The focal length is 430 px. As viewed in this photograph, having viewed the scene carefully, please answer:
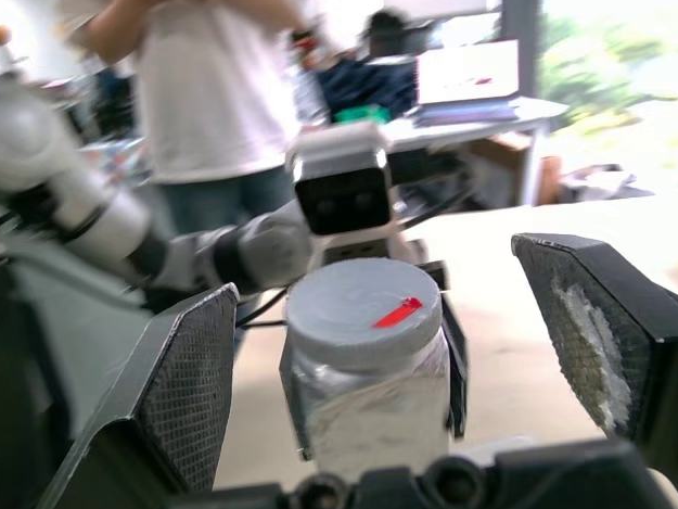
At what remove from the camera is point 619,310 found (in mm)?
64

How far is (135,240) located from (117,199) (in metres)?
0.03

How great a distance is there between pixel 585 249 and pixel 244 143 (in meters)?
1.04

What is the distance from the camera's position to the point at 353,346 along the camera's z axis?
0.282ft

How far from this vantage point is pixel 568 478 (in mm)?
45

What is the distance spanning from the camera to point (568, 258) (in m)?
0.08

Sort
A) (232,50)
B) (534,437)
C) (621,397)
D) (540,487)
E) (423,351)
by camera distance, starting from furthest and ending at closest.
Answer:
(232,50), (534,437), (423,351), (621,397), (540,487)

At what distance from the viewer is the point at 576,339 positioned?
3.02 inches

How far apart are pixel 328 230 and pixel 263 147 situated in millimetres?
901

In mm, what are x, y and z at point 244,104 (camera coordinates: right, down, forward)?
(-228, -361, 1023)

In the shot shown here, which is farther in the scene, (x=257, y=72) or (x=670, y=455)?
(x=257, y=72)

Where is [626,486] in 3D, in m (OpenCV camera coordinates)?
(0.030, 0.024, 0.044)

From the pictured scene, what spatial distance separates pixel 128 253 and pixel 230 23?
82.7 centimetres

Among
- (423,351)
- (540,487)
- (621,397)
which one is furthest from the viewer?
(423,351)

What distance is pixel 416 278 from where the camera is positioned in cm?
10.4

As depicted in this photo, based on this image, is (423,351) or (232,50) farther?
(232,50)

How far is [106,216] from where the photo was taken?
310 millimetres

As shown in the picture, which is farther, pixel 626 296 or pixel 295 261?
pixel 295 261

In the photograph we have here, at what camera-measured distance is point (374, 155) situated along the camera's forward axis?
198 mm

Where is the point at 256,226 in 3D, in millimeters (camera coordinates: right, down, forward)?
(-71, -24, 365)

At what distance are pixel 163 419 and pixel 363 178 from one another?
0.503ft

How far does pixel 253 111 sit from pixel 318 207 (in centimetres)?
91.1

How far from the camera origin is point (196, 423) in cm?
7.4
